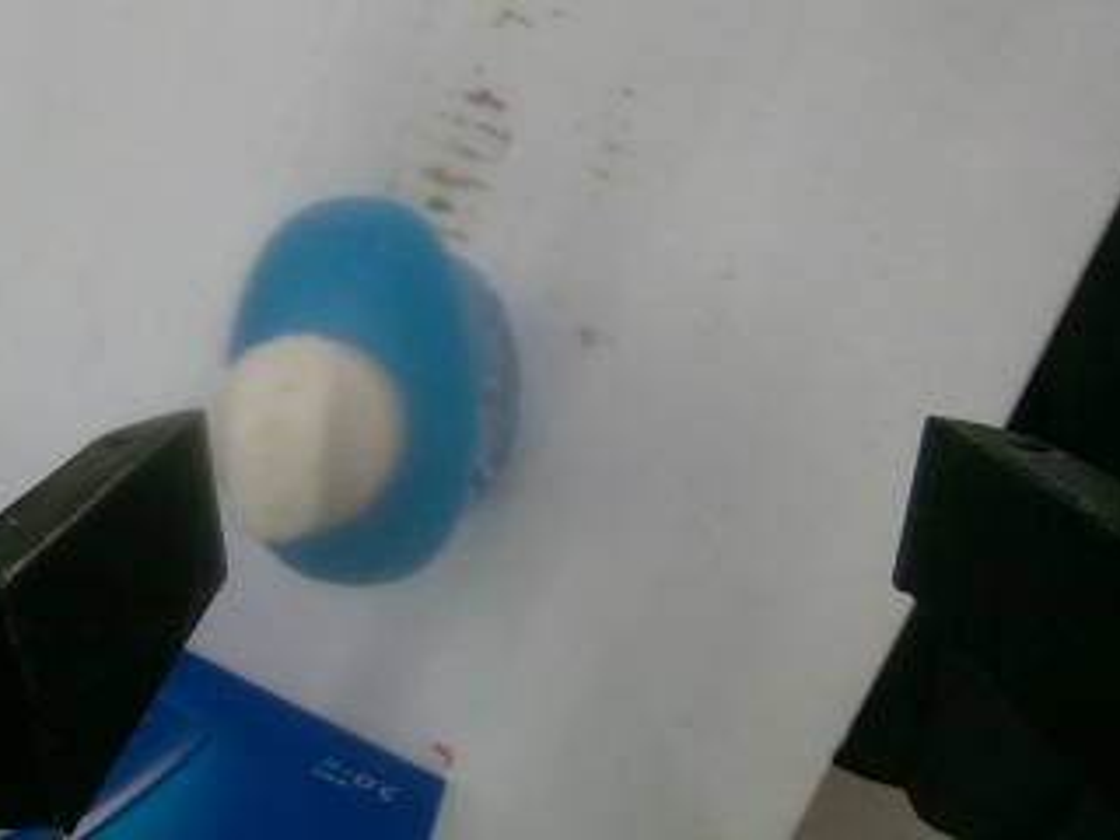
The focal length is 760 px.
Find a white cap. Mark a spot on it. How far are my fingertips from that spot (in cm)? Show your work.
Where the fingertips would meet: pixel (552, 464), depth ≈ 11.2 cm
White cap: pixel (306, 435), depth ≈ 11.9 cm
Ahead = object depth − fingertip depth = 11.9 − 11.2 = 0.7 cm
Right of the fingertips ≈ -3.8 cm
Down from the fingertips ≈ -0.4 cm
Total distance = √(ahead² + right² + down²) = √(0.7² + (-3.8)² + (-0.4)²) = 3.9 cm
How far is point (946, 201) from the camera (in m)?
0.287
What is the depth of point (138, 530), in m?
0.081
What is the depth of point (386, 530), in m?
0.143
